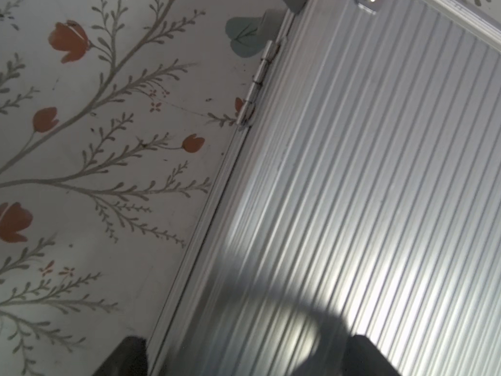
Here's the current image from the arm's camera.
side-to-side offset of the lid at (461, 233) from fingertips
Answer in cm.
6.3 right
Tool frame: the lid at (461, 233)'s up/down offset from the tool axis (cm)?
2.6 up
